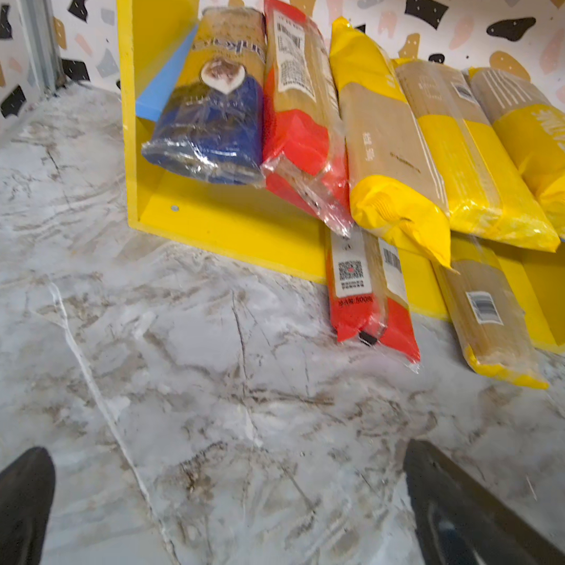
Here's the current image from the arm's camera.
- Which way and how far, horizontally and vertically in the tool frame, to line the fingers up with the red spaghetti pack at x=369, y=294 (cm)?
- It's 14 centimeters right and 9 centimeters down.
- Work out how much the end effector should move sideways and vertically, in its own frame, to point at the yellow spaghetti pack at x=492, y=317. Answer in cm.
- Shift 26 centimeters right and 11 centimeters down.
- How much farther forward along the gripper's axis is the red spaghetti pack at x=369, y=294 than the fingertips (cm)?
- Something like 23 centimeters.
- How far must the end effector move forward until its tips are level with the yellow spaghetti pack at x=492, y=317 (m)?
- Close to 0.23 meters.
